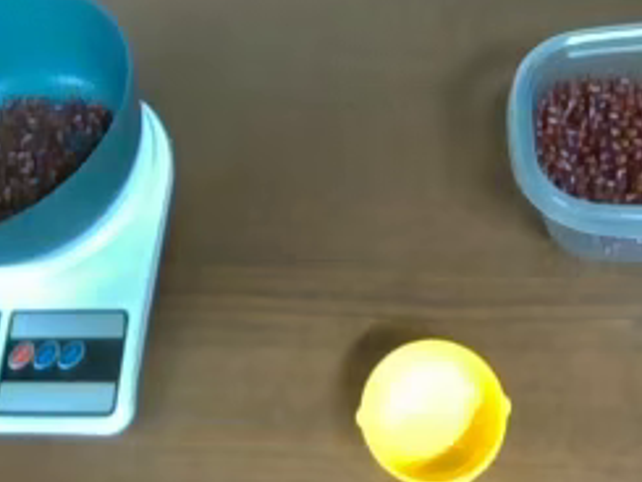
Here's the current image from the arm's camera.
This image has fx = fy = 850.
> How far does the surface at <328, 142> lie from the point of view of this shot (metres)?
~0.518 metres
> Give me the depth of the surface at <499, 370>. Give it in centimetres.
~43.1 centimetres
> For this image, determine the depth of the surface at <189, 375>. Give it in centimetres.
~45.6 centimetres
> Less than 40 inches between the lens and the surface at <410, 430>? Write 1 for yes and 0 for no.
1
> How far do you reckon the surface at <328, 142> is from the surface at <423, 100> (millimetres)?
~65 millimetres
